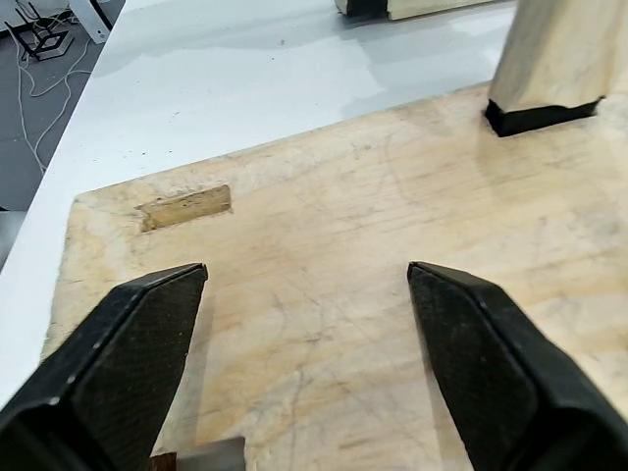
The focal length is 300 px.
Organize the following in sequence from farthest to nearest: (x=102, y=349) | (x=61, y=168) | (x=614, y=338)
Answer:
(x=61, y=168) > (x=614, y=338) > (x=102, y=349)

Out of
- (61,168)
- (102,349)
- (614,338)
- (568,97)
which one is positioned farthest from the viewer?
(61,168)

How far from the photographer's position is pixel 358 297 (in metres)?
0.101

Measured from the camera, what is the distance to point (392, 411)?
0.085 metres

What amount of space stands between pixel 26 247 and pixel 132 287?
0.463 ft

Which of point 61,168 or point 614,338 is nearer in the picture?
point 614,338

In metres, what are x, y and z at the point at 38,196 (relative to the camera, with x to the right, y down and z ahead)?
(-0.167, -0.036, 0.182)

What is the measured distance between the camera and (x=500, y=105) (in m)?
0.122

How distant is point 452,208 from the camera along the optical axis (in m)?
0.112

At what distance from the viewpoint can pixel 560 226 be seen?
10.3 cm

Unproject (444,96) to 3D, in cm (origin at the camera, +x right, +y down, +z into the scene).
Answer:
(6.2, -7.3, 13.7)

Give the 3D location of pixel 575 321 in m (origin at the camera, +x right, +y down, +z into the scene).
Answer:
(0.079, 0.020, 0.089)

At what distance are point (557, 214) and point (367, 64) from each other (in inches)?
5.37

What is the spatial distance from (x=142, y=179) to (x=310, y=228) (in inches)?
3.28

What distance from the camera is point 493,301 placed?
6.4cm

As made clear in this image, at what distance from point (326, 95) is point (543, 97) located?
105 mm

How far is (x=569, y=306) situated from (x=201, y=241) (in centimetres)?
12.8

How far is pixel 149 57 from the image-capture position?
0.763ft

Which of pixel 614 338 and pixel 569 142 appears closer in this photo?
pixel 614 338

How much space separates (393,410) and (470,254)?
0.058m

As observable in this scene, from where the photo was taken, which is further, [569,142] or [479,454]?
[569,142]

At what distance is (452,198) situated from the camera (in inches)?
4.49

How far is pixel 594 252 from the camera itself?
9.7 cm
